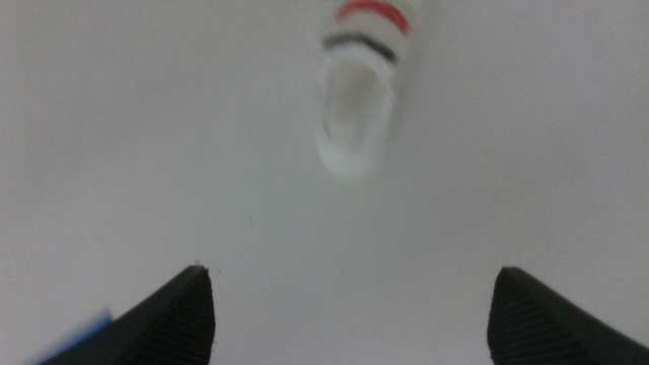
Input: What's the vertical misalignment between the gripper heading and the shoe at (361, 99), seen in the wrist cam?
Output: 24 millimetres up
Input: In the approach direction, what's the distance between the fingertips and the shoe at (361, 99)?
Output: 180 millimetres
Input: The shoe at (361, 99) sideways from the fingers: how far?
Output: 16 millimetres right
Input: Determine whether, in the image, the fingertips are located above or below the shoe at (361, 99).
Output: below
